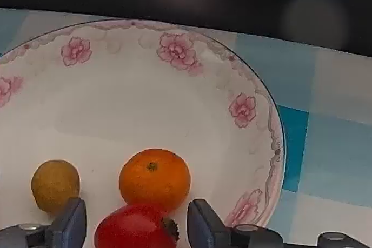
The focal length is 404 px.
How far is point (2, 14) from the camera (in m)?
0.331
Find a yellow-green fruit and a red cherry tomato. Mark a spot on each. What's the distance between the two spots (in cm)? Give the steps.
Yellow-green fruit: pixel (55, 183), depth ≈ 18.6 cm
Red cherry tomato: pixel (136, 236), depth ≈ 15.7 cm
Gap across the image ≈ 4.1 cm
Depth gap = 18.6 - 15.7 = 2.9 cm
Straight-line distance = sqrt(gap across the image^2 + depth gap^2) = sqrt(4.1^2 + 2.9^2) = 5.0 cm
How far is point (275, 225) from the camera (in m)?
0.188
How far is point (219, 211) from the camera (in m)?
0.183
